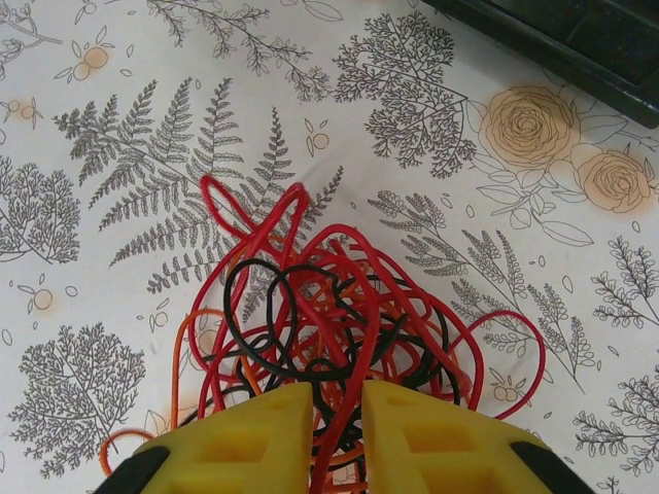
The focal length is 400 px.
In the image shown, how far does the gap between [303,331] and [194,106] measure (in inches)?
4.67

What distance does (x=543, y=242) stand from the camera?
0.163 metres

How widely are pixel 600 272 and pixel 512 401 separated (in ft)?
0.205

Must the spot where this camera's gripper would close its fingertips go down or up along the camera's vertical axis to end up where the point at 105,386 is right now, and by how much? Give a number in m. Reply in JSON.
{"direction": "down", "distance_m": 0.024}

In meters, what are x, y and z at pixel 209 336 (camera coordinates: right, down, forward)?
(-0.052, 0.038, 0.169)

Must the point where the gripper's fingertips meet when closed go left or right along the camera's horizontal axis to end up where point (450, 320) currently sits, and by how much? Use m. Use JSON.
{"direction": "right", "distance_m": 0.045}

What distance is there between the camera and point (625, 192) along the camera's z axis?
0.536 feet

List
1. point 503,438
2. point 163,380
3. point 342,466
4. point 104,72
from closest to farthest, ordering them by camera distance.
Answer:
1. point 503,438
2. point 342,466
3. point 163,380
4. point 104,72

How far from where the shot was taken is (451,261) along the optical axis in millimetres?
165

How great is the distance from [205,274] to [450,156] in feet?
0.385

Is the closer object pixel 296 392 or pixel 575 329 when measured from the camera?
pixel 296 392

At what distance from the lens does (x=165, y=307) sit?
0.173 m

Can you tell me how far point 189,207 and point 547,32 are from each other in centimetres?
15.7

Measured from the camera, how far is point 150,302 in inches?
6.84

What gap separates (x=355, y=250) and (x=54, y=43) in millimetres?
190

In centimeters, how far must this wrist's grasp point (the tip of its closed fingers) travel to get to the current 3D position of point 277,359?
5.7

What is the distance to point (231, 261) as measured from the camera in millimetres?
173

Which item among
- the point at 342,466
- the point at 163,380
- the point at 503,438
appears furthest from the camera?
the point at 163,380

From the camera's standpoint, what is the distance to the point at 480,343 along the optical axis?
6.21 inches

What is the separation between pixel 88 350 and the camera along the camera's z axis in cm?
17.2

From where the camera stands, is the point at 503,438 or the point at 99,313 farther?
the point at 99,313

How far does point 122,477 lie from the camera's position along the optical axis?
0.186 feet

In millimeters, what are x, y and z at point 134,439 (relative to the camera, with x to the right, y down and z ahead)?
(-81, 79, 163)

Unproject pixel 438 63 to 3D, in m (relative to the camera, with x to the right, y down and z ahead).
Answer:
(0.048, -0.084, 0.182)

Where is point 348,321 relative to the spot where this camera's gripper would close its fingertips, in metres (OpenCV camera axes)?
(0.004, -0.009, 0.049)

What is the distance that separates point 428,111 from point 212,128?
0.099m

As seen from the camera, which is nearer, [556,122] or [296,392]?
[296,392]
